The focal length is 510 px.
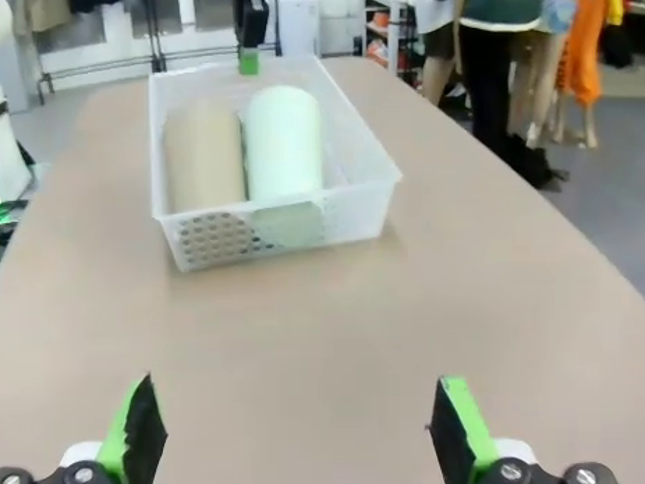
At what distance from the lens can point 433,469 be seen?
279 millimetres

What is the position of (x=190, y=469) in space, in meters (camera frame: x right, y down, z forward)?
(-0.079, 0.139, 0.280)

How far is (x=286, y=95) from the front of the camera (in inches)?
19.01

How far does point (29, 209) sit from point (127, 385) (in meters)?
0.327

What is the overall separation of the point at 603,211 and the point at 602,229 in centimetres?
15.9

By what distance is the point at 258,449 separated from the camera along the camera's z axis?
29.4 cm

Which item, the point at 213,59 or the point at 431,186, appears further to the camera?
the point at 213,59

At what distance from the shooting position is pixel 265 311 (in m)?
0.397

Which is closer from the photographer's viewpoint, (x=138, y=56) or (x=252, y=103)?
(x=252, y=103)

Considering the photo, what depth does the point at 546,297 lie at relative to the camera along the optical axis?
401mm

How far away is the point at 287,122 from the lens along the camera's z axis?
1.518 ft

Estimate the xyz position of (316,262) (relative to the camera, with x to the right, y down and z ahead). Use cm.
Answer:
(-0.5, 1.9, 44.8)

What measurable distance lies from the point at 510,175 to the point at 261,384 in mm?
403

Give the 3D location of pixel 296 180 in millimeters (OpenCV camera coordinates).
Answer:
(-22, -52, 431)

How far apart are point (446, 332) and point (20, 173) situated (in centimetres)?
81.0

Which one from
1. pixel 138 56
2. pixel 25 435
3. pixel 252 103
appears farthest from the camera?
pixel 138 56

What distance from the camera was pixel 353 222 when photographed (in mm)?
451

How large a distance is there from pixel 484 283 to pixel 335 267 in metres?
0.131

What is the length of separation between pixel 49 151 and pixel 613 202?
3130 millimetres

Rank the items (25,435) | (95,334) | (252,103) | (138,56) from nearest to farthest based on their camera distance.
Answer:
(25,435) < (95,334) < (252,103) < (138,56)

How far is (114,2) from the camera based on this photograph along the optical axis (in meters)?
3.303

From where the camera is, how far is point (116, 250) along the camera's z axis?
0.469 meters

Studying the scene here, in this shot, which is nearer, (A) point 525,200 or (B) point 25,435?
(B) point 25,435
